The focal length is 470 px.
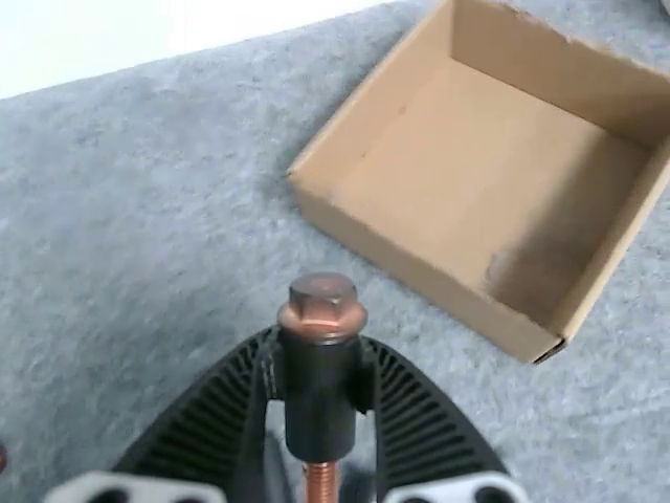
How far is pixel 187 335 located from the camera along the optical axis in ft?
0.87

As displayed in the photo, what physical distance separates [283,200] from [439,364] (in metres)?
0.14

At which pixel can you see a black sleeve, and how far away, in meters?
(316, 393), 0.114 meters

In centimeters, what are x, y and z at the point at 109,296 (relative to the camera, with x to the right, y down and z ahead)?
(-14.2, 2.6, 28.4)

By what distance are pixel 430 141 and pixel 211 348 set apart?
0.18 meters

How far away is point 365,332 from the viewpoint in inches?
10.03

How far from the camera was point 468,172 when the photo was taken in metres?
0.29

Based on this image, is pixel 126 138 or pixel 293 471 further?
pixel 126 138

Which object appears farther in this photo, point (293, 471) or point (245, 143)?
point (245, 143)

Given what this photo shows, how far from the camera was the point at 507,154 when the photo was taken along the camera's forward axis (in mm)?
291

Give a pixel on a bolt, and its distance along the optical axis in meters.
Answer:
(320,306), 0.111 meters

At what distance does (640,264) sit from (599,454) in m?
0.10

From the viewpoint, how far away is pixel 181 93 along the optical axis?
34.3cm

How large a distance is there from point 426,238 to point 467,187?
0.139ft

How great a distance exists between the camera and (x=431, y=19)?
10.98 inches

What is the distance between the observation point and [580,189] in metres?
0.28

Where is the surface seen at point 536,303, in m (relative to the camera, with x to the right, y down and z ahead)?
(0.100, 0.027, 0.250)

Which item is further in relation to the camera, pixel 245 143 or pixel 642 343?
pixel 245 143

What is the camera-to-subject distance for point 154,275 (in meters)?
0.29
